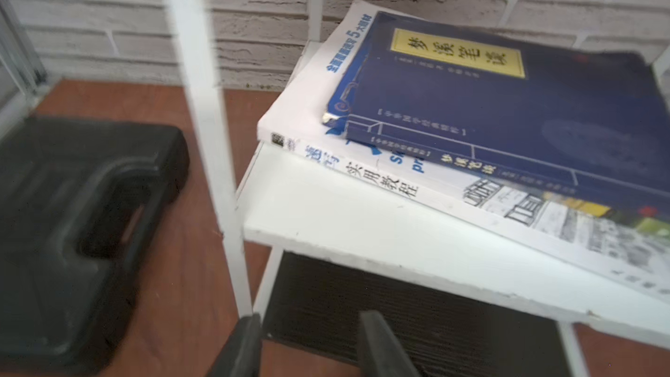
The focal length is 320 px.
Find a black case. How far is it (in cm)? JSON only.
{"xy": [4, 286], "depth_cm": 23.9}
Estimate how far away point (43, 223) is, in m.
0.274
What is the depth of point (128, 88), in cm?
51.3
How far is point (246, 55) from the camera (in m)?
0.529
